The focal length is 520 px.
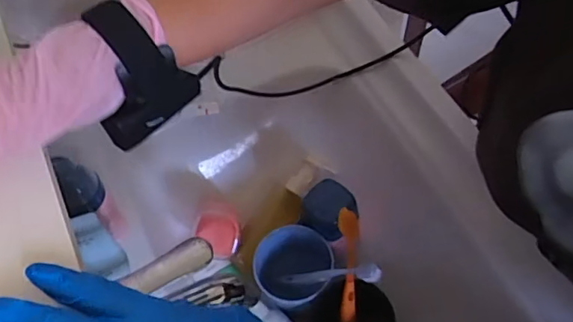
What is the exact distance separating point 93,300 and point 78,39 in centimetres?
14.6

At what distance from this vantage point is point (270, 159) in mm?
652

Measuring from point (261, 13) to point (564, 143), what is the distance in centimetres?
19.9

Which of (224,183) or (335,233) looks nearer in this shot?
(335,233)

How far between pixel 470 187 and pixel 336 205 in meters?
0.14

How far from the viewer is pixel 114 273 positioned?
1.483ft

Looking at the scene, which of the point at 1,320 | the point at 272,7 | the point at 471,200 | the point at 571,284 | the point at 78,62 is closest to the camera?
the point at 1,320

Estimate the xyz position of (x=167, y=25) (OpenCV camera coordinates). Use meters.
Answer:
(-0.075, -0.085, 0.326)

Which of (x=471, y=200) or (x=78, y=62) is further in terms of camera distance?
(x=471, y=200)

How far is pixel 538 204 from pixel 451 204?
7.80 inches

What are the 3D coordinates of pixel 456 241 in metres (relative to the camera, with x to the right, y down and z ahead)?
(0.180, 0.085, 0.547)

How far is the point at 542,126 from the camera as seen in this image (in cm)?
29.9

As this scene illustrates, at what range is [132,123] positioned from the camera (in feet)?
1.17

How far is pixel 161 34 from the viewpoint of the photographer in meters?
0.31

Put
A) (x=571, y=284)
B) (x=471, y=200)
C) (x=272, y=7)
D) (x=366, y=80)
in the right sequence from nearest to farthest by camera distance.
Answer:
(x=272, y=7), (x=571, y=284), (x=471, y=200), (x=366, y=80)

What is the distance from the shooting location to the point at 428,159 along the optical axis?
0.57 metres

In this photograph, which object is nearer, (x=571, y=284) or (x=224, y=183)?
(x=571, y=284)

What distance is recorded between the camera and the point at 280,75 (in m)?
0.62

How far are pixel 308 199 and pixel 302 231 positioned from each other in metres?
0.04

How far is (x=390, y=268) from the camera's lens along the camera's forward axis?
0.58 metres

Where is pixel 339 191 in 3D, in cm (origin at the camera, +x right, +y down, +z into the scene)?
(5.8, 3.3, 55.8)

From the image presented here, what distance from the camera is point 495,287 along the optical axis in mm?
520

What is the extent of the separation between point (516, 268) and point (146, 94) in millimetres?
384
